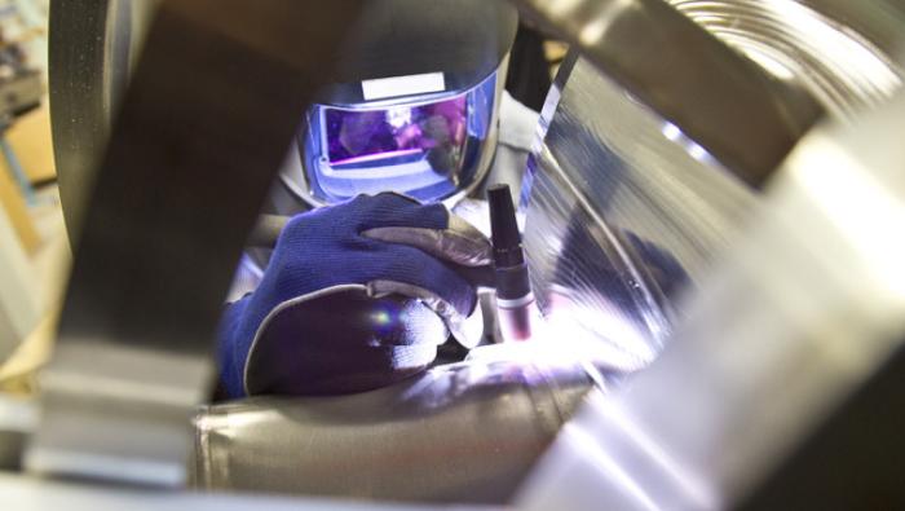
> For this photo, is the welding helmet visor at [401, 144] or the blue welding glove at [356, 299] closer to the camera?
the blue welding glove
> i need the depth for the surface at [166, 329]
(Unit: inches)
20.1 inches
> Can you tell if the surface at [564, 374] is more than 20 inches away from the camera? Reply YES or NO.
YES
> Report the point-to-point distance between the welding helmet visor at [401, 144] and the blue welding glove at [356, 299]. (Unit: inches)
15.0 inches
